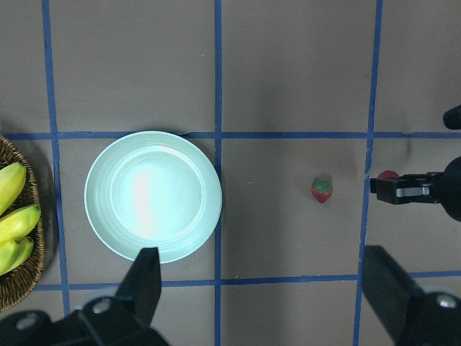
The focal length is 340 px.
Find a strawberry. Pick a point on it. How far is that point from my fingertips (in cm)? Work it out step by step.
Where the fingertips would meet: at (260, 253), depth: about 15.9 cm
Strawberry: at (322, 187), depth: about 50.5 cm
Forward = object depth - fingertip depth = 50.5 - 15.9 = 34.6 cm
Right of the fingertips: about 11.8 cm
Down from the fingertips: about -1.5 cm
Straight-line distance = sqrt(forward^2 + right^2 + down^2) = sqrt(34.6^2 + 11.8^2 + (-1.5)^2) = 36.6 cm
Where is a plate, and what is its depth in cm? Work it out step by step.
Pixel: (153, 187)
Edge pixels: (84, 189), (221, 203)
Size in the image = sqrt((221 - 84)^2 + (203 - 189)^2) = 138 px
True size: about 19.6 cm
Depth = focal length * true size / size in the image = 340 * 19.6 / 138 = 48.3 cm
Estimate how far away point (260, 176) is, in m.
0.523
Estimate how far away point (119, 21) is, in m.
0.474
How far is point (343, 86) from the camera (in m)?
0.514
